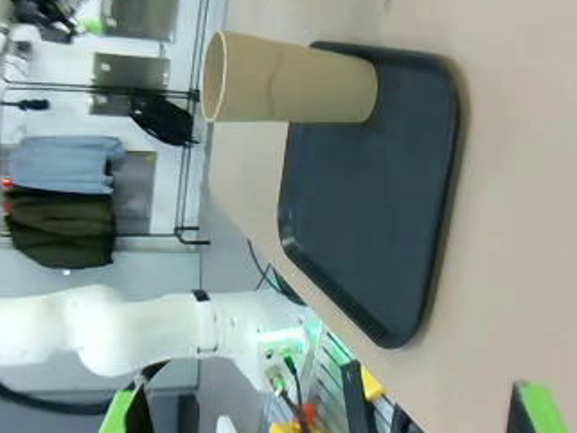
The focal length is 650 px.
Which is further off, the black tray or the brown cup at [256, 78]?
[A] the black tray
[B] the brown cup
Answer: [A]
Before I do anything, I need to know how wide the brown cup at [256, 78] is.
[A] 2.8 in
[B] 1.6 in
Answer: [A]
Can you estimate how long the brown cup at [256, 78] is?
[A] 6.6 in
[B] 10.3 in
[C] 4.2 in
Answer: [A]
